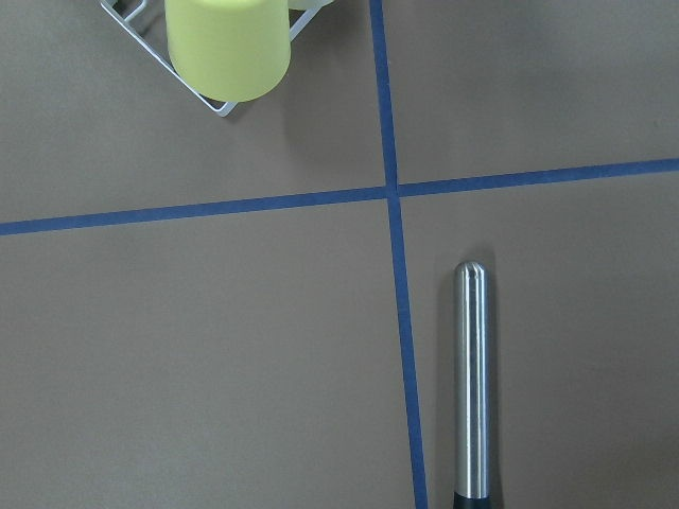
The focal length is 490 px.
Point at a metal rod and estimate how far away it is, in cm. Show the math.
Position in the image: (470, 273)
Edges: (456, 380), (487, 380)
Size in pixels = 487 - 456 = 31 px
True size ~ 2.2 cm
Depth = focal length * true size / size in pixels = 490 * 2.2 / 31 = 34.8 cm
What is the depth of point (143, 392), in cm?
39.6
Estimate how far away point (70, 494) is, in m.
0.399
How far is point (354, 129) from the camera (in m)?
0.388
